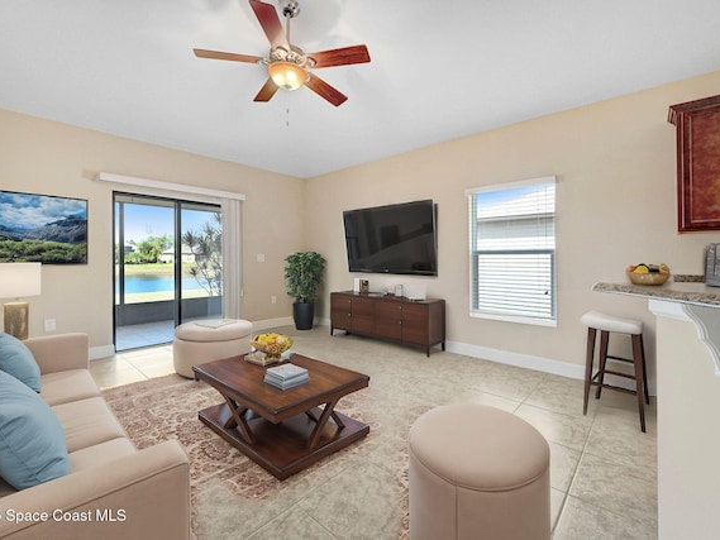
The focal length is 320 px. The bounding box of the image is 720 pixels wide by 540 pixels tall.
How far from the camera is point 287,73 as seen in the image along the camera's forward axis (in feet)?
7.46

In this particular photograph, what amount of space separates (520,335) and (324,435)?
260 centimetres

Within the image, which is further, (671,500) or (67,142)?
(67,142)

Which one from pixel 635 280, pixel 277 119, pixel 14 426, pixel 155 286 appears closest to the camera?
pixel 14 426

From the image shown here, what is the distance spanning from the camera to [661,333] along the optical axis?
3.94ft

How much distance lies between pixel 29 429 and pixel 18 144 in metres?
4.00

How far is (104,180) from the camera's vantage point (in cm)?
391

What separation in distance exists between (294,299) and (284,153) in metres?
2.59

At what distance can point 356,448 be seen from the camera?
2074 millimetres

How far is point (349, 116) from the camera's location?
11.8 feet

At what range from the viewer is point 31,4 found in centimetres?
204

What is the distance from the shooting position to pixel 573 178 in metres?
3.30

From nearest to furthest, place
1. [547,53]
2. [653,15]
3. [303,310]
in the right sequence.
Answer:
[653,15] → [547,53] → [303,310]

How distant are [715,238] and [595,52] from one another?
1774mm

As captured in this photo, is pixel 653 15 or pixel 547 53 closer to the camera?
pixel 653 15

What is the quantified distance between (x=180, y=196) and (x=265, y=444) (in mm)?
3882

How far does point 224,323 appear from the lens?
11.5 ft

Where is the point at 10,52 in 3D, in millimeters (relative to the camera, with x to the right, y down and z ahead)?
(-2683, -1672, 2487)

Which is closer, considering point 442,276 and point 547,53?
point 547,53

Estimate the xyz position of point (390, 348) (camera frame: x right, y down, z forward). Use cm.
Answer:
(41, 107, 441)

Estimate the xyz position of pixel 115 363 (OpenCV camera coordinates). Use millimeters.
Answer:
(-2808, 1077, 3725)

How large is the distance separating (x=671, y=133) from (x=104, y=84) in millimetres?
5015

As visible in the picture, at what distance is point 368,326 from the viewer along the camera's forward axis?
464 cm
